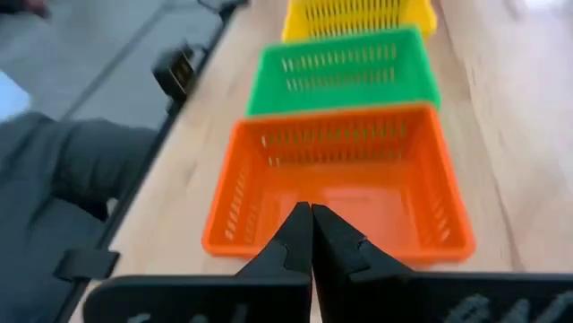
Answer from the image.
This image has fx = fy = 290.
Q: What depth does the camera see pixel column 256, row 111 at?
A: Approximately 267 millimetres.
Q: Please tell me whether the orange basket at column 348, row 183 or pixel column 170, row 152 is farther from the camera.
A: Pixel column 170, row 152.
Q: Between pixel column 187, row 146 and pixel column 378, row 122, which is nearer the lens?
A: Pixel column 378, row 122.
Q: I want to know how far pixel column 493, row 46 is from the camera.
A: Approximately 333 millimetres.
